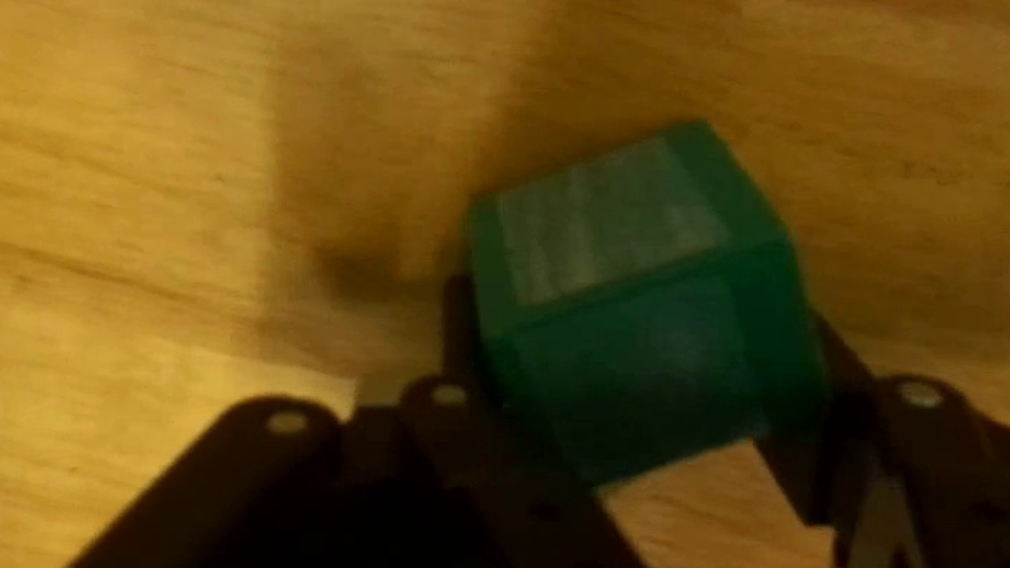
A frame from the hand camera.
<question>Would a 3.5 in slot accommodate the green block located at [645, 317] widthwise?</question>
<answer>Yes.</answer>
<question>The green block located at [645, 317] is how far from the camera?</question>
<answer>12.6 cm.</answer>
